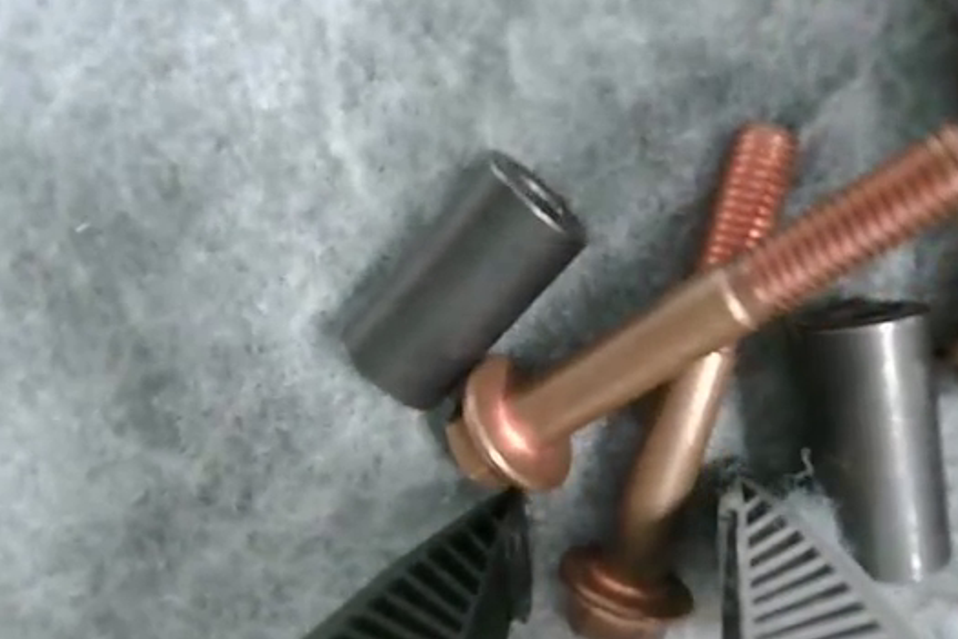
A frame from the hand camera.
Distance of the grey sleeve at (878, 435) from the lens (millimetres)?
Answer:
The range from the camera to the grey sleeve at (878, 435) is 97 millimetres.
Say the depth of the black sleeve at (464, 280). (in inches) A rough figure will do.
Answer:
From the viewpoint of this photo, the black sleeve at (464, 280) is 4 inches away.
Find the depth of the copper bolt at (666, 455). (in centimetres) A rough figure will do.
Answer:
Looking through the camera, the copper bolt at (666, 455) is about 11 centimetres away.
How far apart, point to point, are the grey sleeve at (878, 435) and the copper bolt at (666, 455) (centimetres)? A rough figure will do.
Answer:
The grey sleeve at (878, 435) and the copper bolt at (666, 455) sit about 3 centimetres from each other.
